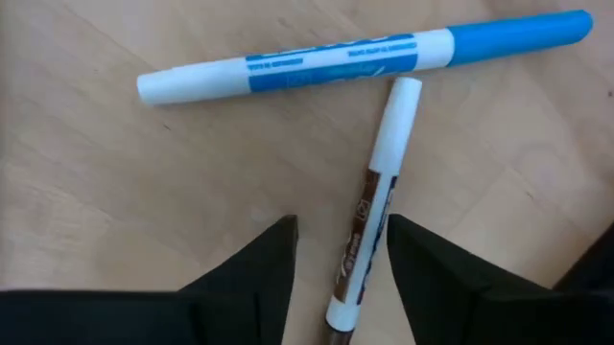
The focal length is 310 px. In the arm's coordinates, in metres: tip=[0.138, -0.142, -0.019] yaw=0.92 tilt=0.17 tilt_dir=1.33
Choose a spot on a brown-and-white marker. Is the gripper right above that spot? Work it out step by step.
Brown-and-white marker: at (369, 206)
Spot straight below the gripper: (338, 226)
Error right in the image ≈ 0.009 m
Error up in the image ≈ 0.010 m
Image right, in the arm's axes = (cos(yaw), sin(yaw)) = (cos(0.92), sin(0.92)) = (0.606, 0.796)
Image up, in the arm's axes = (-sin(yaw), cos(yaw)) = (-0.796, 0.606)
Move = error right · image right + error up · image up = 0.009 · (0.606, 0.796) + 0.010 · (-0.796, 0.606) = (-0.003, 0.013) m
Target = tip + move = (0.138, -0.142) + (-0.003, 0.013) = (0.135, -0.129) m
Distance to move = √((-0.003)² + 0.013²) = 0.013 m
Lined up (within 0.02 m)? 0.013 < 0.02, so yes
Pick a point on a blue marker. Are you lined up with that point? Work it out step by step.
Blue marker: at (366, 53)
Spot straight below the gripper: (338, 226)
Error right in the image ≈ 0.003 m
Error up in the image ≈ 0.057 m
Image right, in the arm's axes = (cos(yaw), sin(yaw)) = (cos(0.92), sin(0.92)) = (0.606, 0.796)
Image up, in the arm's axes = (-sin(yaw), cos(yaw)) = (-0.796, 0.606)
Move = error right · image right + error up · image up = 0.003 · (0.606, 0.796) + 0.057 · (-0.796, 0.606) = (-0.044, 0.037) m
Target = tip + move = (0.138, -0.142) + (-0.044, 0.037) = (0.094, -0.105) m
Distance to move = √((-0.044)² + 0.037²) = 0.057 m
Lined up (within 0.02 m)? 0.057 ≥ 0.02, so no
